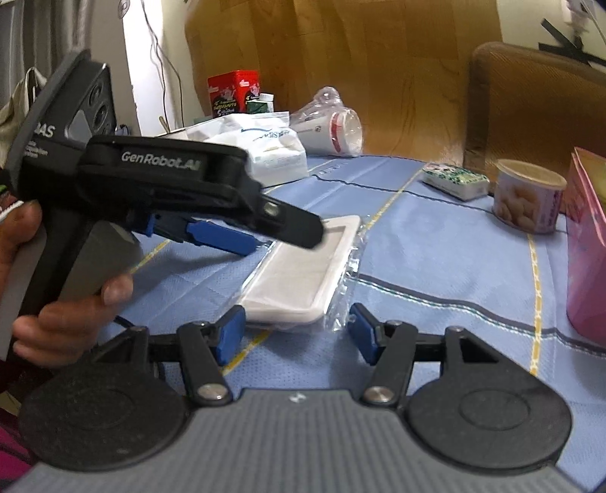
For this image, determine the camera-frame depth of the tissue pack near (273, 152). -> 367 millimetres
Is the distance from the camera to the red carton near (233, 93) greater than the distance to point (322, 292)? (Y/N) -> Y
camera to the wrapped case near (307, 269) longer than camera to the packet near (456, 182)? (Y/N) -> N
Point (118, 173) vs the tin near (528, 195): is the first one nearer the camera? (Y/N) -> Y
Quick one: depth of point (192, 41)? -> 625 millimetres
